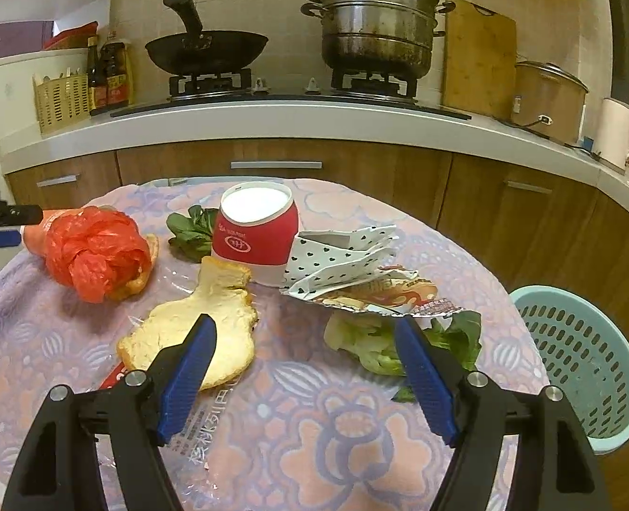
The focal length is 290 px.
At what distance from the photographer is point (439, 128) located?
1.307ft

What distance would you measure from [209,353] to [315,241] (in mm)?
97

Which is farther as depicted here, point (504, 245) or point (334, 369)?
point (504, 245)

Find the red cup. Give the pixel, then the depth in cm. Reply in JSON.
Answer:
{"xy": [257, 236], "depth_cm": 18.3}

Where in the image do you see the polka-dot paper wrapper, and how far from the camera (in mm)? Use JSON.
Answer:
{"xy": [340, 262], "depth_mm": 165}

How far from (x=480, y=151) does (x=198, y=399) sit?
515 millimetres

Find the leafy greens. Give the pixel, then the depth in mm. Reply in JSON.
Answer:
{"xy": [381, 342], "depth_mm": 159}

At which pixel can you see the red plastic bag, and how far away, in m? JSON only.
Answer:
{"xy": [94, 250], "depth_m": 0.163}

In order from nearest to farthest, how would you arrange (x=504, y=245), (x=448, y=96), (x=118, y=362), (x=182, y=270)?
(x=118, y=362)
(x=182, y=270)
(x=504, y=245)
(x=448, y=96)

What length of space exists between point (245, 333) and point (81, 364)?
12.8cm

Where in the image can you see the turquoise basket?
[580,366]

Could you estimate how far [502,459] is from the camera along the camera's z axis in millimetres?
113

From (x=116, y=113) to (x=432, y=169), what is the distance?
0.61m

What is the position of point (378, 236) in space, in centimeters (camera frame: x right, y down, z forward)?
(4.1, -1.2, 18.5)

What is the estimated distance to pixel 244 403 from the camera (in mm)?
148

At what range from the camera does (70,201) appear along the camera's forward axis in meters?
0.44

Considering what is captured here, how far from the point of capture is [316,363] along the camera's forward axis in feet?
0.57

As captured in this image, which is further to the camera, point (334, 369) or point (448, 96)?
point (448, 96)

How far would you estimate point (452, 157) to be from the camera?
1.431ft

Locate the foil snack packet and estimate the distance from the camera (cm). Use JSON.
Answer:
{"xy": [381, 297], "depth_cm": 16.1}

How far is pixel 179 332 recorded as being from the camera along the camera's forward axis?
0.16 m

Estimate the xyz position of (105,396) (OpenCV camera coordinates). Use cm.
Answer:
(-6.3, 4.3, 6.4)

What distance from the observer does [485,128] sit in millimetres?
406
